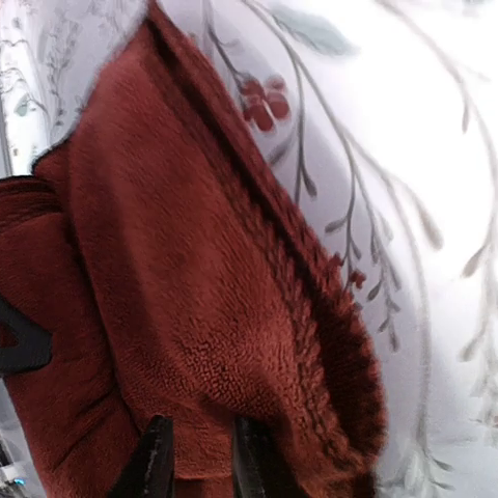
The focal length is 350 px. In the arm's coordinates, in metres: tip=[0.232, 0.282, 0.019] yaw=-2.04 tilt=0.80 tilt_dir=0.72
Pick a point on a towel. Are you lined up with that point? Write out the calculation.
Towel: at (190, 298)
Going straight down, the gripper lands at: (209, 422)
Error right in the picture: about -0.004 m
Error up in the picture: about 0.039 m
Picture right, in the arm's axes = (cos(yaw), sin(yaw)) = (cos(-2.04), sin(-2.04)) = (-0.452, -0.892)
Picture up, in the arm's axes = (-sin(yaw), cos(yaw)) = (0.892, -0.452)
Move = error right * picture right + error up * picture up = -0.004 * (-0.452, -0.892) + 0.039 * (0.892, -0.452) = (0.037, -0.014) m
Goal = tip + move = (0.232, 0.282) + (0.037, -0.014) = (0.269, 0.268) m
Distance to move = sqrt(0.037^2 + (-0.014)^2) = 0.040 m
Lined up (within 0.02 m)? 0.040 >= 0.02, so no
